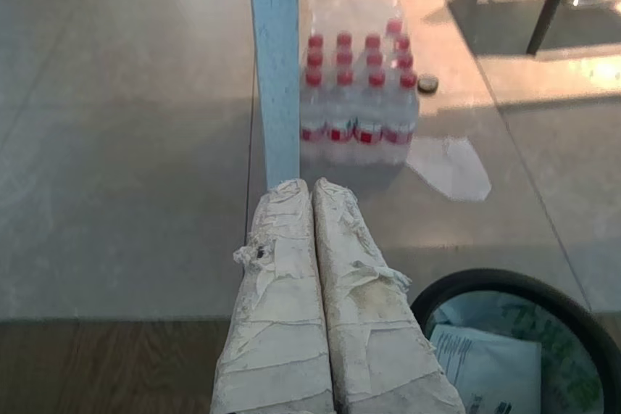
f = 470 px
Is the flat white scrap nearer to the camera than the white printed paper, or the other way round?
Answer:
The white printed paper.
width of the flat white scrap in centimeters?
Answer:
16.8 cm.
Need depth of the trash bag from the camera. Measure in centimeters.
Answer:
53.2 cm.
